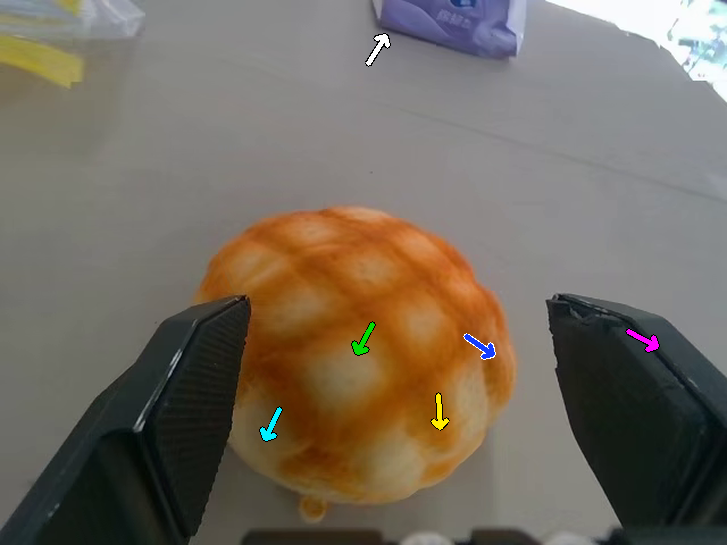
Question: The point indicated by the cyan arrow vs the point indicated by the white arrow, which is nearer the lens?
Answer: the point indicated by the cyan arrow

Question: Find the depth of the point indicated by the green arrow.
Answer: 10.0cm

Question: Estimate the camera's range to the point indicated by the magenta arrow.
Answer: 6.9cm

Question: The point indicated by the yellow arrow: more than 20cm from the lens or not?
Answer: no

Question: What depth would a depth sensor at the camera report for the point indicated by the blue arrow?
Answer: 11.9cm

